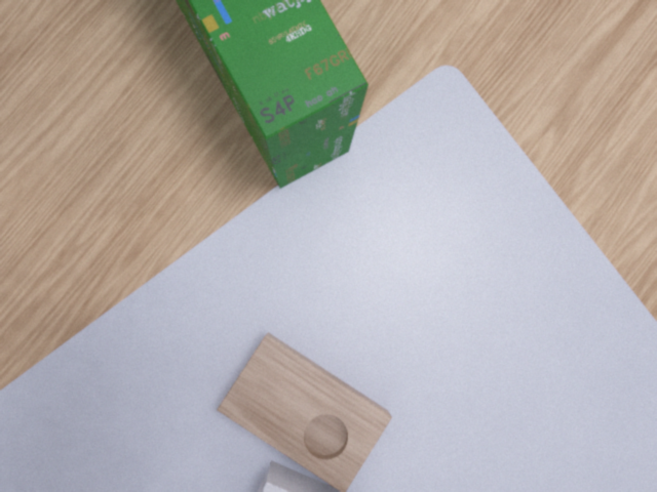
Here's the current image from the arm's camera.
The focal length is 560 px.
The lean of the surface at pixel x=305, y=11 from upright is 90°.
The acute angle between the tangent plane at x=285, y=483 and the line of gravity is 0°.
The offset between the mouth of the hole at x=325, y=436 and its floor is 0.9 cm.
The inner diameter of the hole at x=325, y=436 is 2.5 cm.
